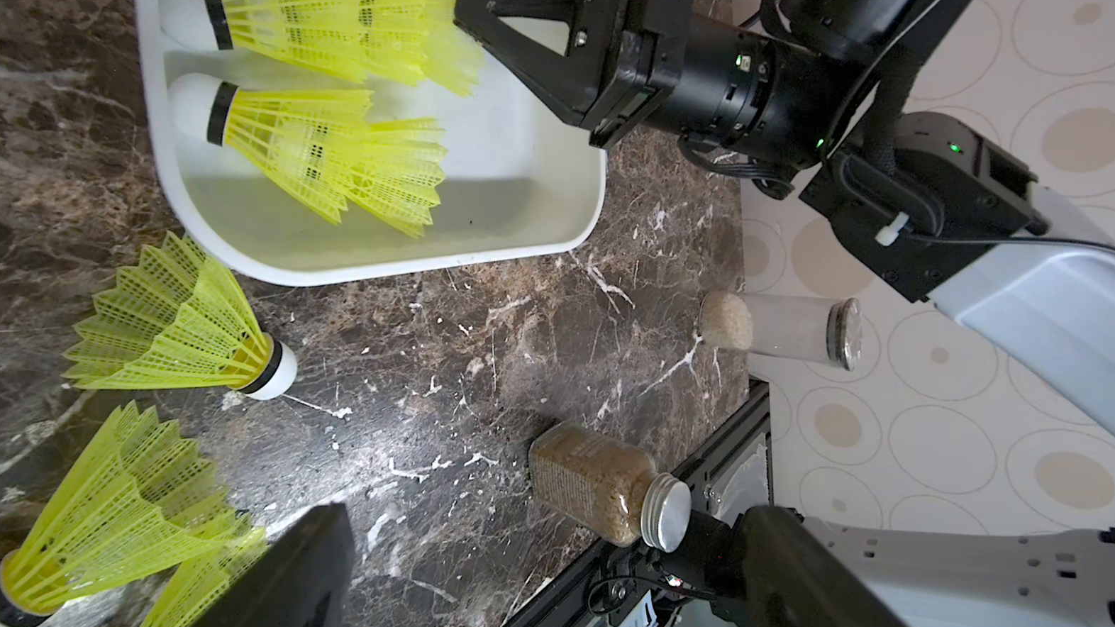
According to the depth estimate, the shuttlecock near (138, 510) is 6.5 inches from the camera.
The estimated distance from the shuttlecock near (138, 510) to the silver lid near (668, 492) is 10.6 inches.
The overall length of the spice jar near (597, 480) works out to 4.7 inches.
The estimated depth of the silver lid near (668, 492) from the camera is 12.0 inches.
